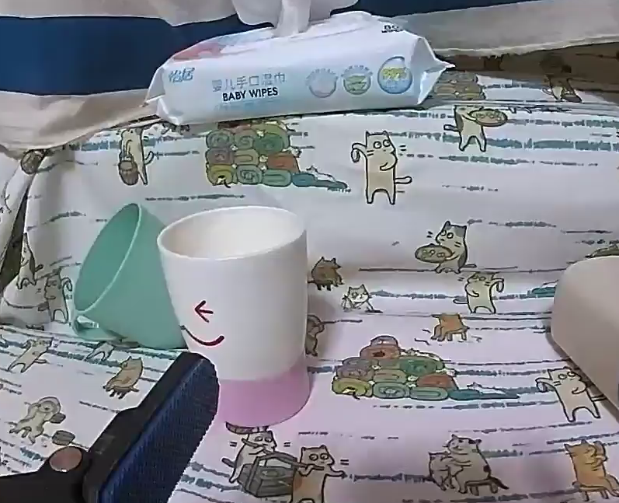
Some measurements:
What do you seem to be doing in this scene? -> I seem to be reaching toward the cups with my gripper, perhaps to pick one up.
Checking: how far is the white-and-pink cup at (238,313) from my camera right now, in centimetres? Just the number. -> 22.2
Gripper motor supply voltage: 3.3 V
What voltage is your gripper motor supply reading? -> 3.3 V
The white-and-pink cup at (238,313) and the tilted mint-green cup at (126,280): distance, in centimetres? Just the number. -> 11.3
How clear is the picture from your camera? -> The picture is a little soft, but the scene is lit well enough to make out the main objects.
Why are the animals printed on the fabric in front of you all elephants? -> They aren't elephants; they look like cartoon cats.
Do you think the spot at (608,280) or the spot at (554,140) is closer to the camera? -> spot at (608,280)
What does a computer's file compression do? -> It encodes data more efficiently so that a file takes up less storage space.
Could you check if the tilted mint-green cup at (126,280) is closer to the camera than 40 centimeters? Yes or no? -> Yes
